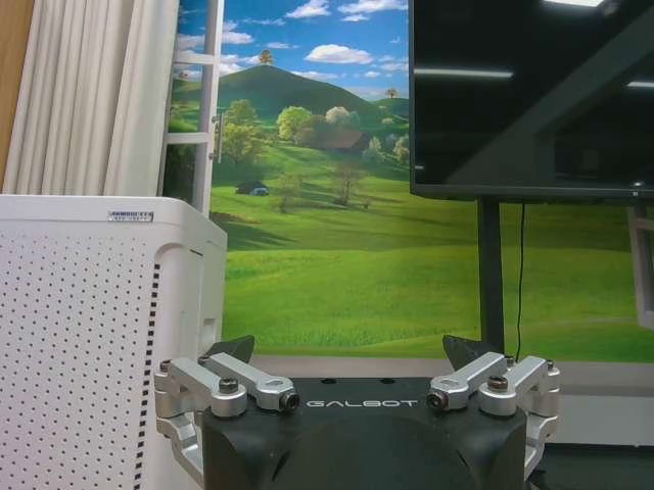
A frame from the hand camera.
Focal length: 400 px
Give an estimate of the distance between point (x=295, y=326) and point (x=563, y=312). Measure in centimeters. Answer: Around 71.0 cm.
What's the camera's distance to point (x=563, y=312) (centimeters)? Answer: It's roughly 105.7 cm from the lens.
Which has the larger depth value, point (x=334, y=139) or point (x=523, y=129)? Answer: That's point (x=334, y=139).
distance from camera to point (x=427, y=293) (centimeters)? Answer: Roughly 108.0 cm from the viewpoint.
